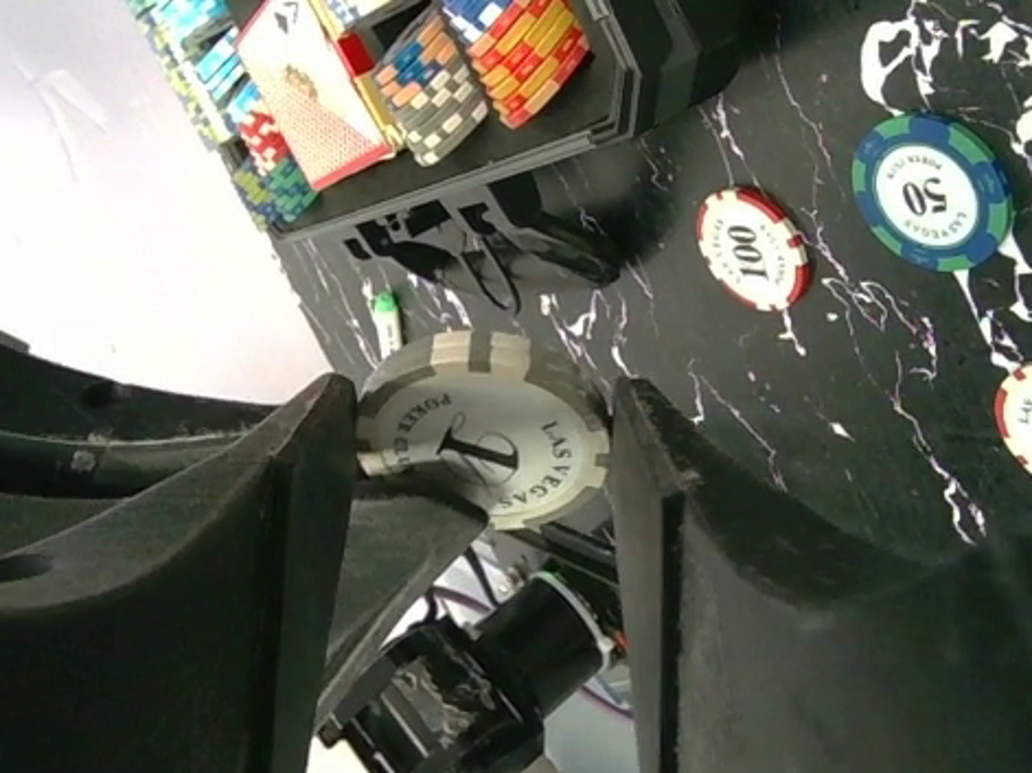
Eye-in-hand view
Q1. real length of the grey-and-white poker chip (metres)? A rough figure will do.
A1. 0.04 m

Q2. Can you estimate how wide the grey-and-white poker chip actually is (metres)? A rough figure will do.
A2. 0.03 m

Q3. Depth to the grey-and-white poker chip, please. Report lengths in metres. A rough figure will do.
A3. 0.14 m

